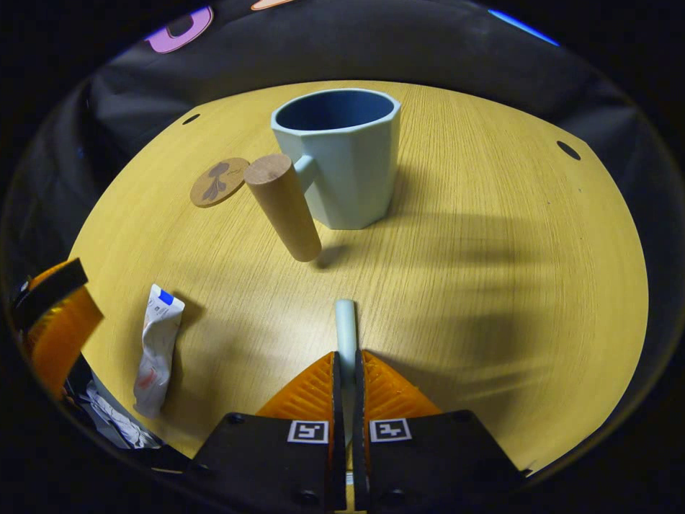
Work out how far the toothbrush at pixel (345,325) is from the camera's viewpoint. Report lengths in inches. Leave out the unit.
5.6
Work out how far the spot at pixel (186,155) is from the camera's viewpoint. Report lengths in inches. Leave out the unit.
11.3
Work out how far the desktop at pixel (498,285) is from the camera's viewpoint. Report lengths in inches. Leave out the unit.
5.7
Work out how far the spot at pixel (414,133) is from the camera's viewpoint. Report lengths in inches. Leave out the unit.
9.3
